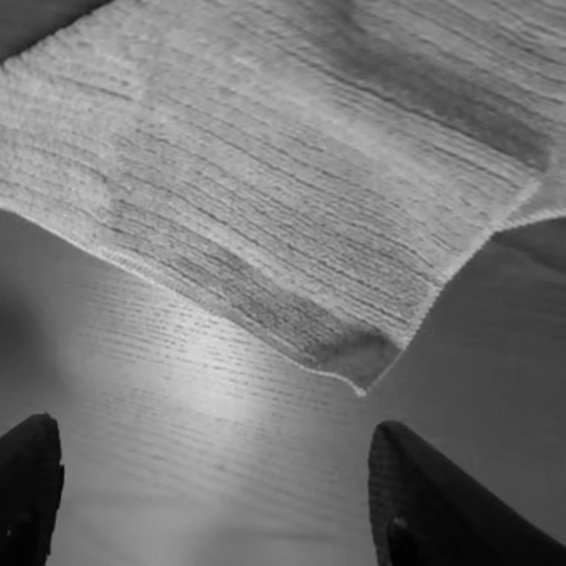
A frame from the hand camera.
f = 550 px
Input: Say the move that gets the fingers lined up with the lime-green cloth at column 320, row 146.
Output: right 4.4 centimetres; up 1.8 centimetres
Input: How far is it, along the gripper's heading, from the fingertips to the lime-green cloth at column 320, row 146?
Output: 16.0 centimetres
